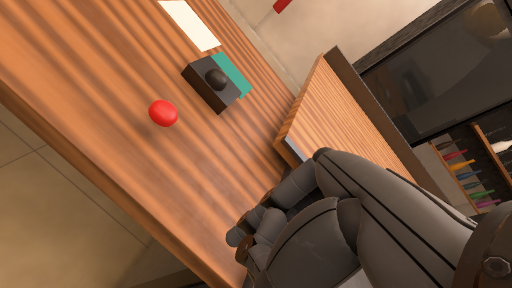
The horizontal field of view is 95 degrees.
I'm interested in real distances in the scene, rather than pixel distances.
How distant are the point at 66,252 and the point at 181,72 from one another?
2.815ft

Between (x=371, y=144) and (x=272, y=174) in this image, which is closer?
(x=272, y=174)

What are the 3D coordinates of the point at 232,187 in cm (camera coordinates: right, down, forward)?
(-5.0, 9.2, 49.9)

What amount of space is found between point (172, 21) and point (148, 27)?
0.10 meters

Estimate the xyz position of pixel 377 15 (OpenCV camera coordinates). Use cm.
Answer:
(136.6, -144.4, 264.3)

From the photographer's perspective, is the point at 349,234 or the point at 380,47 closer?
the point at 349,234

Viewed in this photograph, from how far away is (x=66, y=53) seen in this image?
1.249ft

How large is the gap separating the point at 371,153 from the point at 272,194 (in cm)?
117.9

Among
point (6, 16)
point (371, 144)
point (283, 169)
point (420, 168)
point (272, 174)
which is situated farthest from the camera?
point (420, 168)

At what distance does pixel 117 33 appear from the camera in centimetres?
47.8

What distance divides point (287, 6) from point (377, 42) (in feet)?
3.80

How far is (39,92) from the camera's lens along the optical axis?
326mm

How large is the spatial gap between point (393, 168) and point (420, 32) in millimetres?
1285

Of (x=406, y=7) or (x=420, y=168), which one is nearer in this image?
(x=420, y=168)

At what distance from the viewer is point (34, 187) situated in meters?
0.91

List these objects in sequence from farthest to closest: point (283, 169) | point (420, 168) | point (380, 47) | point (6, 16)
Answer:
point (380, 47) > point (420, 168) > point (283, 169) > point (6, 16)

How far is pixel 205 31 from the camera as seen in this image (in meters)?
0.73

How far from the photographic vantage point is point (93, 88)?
38.5 cm

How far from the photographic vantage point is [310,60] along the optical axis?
3.10 m

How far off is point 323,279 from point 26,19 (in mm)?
527

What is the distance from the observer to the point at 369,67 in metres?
2.13

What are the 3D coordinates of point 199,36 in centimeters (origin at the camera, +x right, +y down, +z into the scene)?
(-16.7, -31.7, 69.4)

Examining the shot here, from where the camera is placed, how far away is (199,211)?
41.5cm
